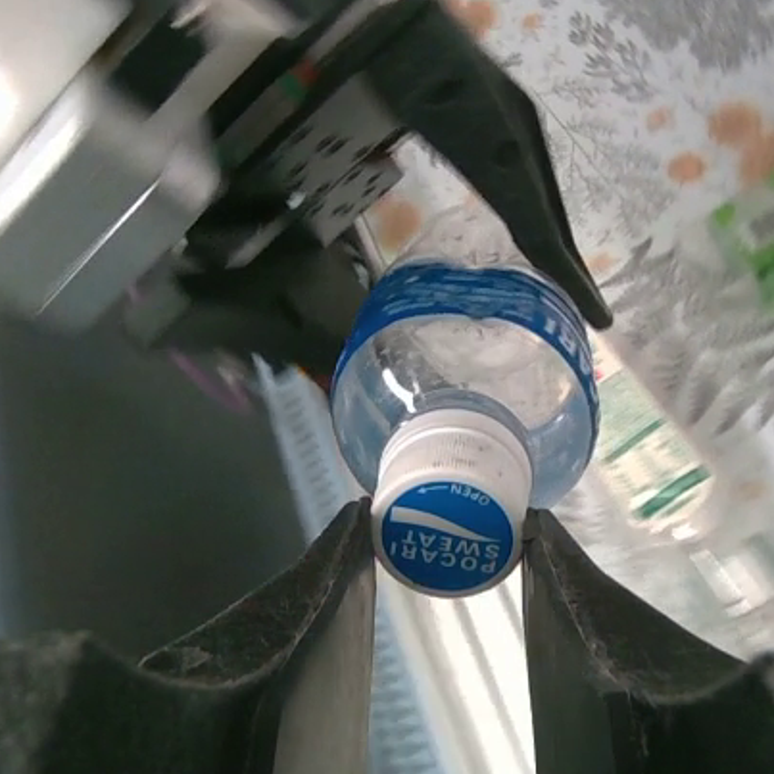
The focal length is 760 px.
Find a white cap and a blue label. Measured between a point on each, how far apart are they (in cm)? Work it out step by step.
White cap: at (452, 494), depth ≈ 13.1 cm
Blue label: at (448, 534), depth ≈ 12.4 cm
Difference in the image plane ≈ 0.6 cm
Depth difference = 13.1 − 12.4 = 0.7 cm
Straight-line distance = √(difference in the image plane² + depth difference²) = √(0.6² + 0.7²) = 0.9 cm
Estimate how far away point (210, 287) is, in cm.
18.9
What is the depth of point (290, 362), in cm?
22.2
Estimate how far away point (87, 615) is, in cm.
61.1
